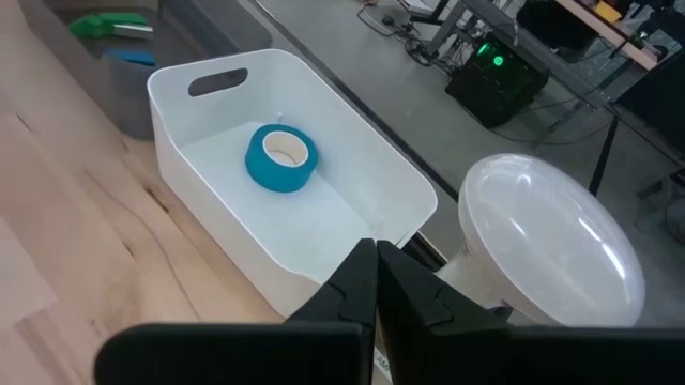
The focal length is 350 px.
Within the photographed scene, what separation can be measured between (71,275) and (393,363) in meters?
0.222

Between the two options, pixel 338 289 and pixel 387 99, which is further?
pixel 387 99

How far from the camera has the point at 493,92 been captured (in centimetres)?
241.8

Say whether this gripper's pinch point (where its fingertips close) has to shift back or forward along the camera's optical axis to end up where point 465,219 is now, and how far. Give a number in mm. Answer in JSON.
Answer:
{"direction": "forward", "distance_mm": 47}

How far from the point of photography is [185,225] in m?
0.263

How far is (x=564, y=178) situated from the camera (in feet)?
0.580

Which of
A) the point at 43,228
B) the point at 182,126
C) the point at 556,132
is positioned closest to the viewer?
the point at 43,228

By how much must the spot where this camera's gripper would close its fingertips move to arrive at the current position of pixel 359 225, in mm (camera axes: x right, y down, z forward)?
(4, 11, 220)

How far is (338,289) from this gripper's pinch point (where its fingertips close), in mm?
39

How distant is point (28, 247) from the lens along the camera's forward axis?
212mm

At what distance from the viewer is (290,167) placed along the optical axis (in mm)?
297

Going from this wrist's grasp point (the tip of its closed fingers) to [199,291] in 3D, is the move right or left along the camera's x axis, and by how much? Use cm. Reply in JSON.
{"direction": "left", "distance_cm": 10.9}

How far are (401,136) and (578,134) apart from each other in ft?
7.506

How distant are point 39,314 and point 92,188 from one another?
9.1 centimetres

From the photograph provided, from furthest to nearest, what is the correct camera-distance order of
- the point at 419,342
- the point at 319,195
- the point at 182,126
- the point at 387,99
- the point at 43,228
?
the point at 387,99 → the point at 319,195 → the point at 182,126 → the point at 43,228 → the point at 419,342

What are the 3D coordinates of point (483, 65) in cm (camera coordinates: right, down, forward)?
(97.7, -89.9, 242.5)

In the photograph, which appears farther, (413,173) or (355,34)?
(355,34)

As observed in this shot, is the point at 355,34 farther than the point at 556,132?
No

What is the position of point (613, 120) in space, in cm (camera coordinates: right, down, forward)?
(304.5, -83.4, 389.0)

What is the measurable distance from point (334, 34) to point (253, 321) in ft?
8.237

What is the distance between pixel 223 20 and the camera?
1.136 feet

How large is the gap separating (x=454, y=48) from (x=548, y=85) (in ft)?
2.871

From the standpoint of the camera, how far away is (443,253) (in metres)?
0.341

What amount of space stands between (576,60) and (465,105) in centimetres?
81.3

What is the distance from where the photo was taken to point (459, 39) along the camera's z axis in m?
2.864

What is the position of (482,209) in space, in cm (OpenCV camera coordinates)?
(6.1, 0.7, 15.4)

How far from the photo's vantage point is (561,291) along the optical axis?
132 millimetres
